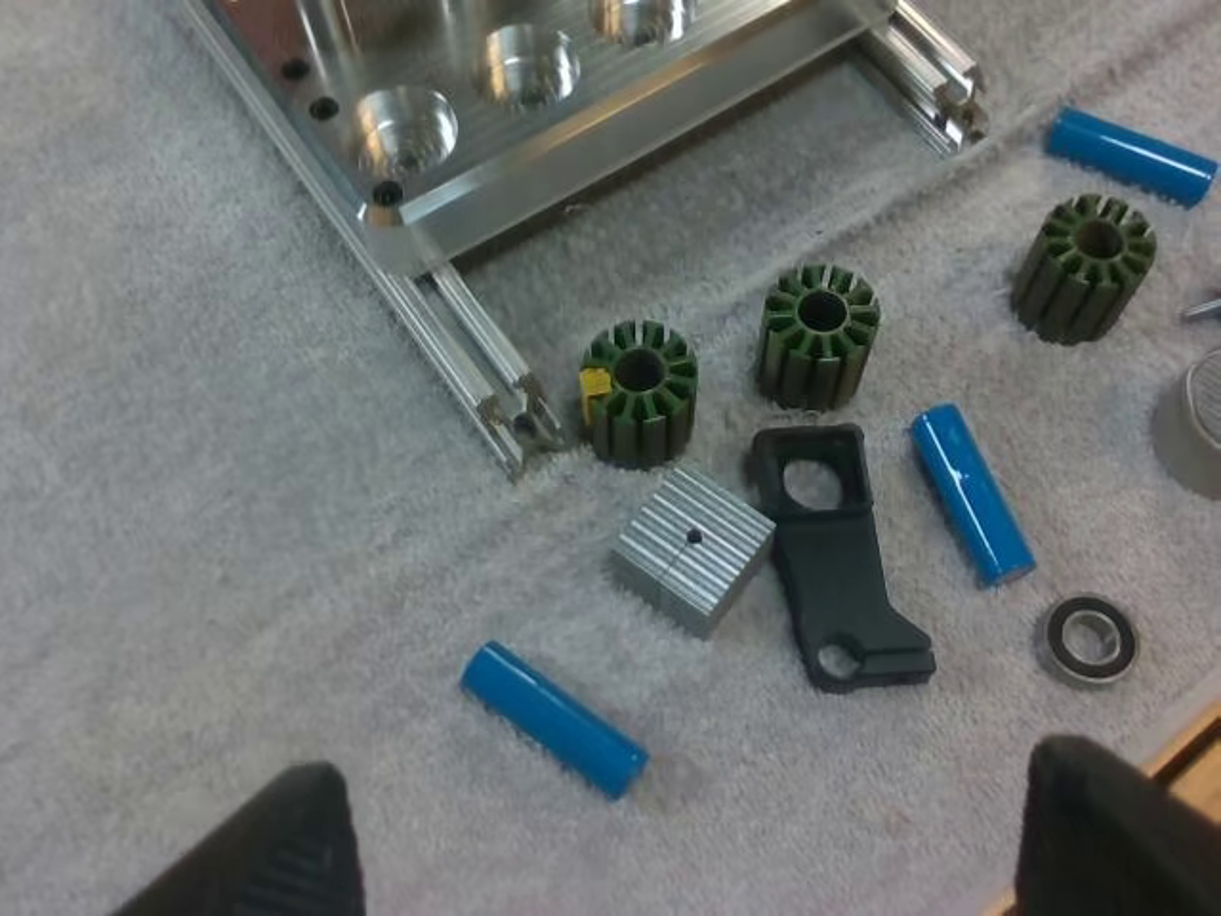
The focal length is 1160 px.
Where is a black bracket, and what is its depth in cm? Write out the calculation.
Location: (830, 573)
Edge pixels: (792, 428), (877, 685)
Size in the image = √((877 − 792)² + (685 − 428)²) = 271 px
Actual size ≈ 9.3 cm
Depth = focal length × actual size ÷ size in the image = 1160 × 9.3 ÷ 271 = 39.8 cm
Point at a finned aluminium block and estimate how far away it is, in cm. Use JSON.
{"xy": [693, 546], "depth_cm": 37.7}
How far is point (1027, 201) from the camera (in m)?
0.47
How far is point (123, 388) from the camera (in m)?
0.43
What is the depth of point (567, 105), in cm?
41.9
